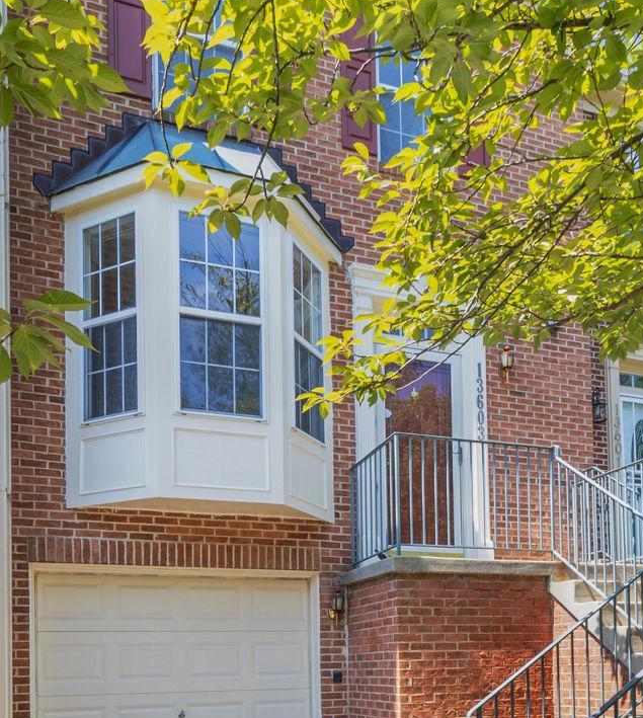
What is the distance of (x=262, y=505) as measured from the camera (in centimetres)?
759

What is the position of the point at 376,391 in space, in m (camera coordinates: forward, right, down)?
(5.87, 0.36, 0.21)

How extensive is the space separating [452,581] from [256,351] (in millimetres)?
2575

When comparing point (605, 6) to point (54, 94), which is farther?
point (605, 6)

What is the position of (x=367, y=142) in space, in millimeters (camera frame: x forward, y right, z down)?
(9479, 471, -2207)

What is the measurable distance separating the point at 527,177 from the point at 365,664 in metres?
5.48

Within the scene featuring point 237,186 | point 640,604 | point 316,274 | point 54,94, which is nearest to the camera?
point 54,94

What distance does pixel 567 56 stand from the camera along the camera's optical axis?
225 inches

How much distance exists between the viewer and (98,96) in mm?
3014

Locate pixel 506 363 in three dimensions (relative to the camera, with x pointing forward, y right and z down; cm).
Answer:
(948, 195, 5)

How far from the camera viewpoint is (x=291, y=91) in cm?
426

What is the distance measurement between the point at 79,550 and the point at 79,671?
3.40 feet

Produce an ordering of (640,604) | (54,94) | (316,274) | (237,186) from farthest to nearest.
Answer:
(316,274), (640,604), (237,186), (54,94)

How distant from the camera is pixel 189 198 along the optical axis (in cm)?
780

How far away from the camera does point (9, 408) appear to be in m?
7.36

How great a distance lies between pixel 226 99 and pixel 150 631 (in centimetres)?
501

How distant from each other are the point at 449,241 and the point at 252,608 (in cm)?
428

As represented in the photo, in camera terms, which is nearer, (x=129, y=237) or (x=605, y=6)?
(x=605, y=6)

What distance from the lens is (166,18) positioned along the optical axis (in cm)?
434

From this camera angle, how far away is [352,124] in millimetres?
9706

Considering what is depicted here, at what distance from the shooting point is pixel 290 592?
8.32 m

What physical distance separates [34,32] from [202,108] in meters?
1.20

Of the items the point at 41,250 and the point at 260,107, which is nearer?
the point at 260,107
